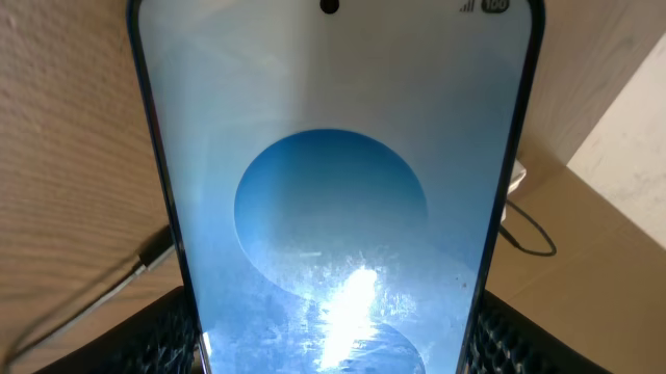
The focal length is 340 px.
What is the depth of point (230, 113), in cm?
7.0
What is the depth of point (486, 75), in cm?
6.4
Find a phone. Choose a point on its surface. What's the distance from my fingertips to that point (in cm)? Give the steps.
Where the fingertips would meet: at (332, 306), depth: about 9.5 cm
Phone: at (336, 107), depth: about 6.9 cm
Ahead = object depth - fingertip depth = 6.9 - 9.5 = -2.6 cm
Right of the fingertips: about 0.1 cm
Down from the fingertips: about -5.0 cm
Distance = sqrt(ahead^2 + right^2 + down^2) = sqrt((-2.6)^2 + 0.1^2 + (-5.0)^2) = 5.6 cm
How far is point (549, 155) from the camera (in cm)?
61.2
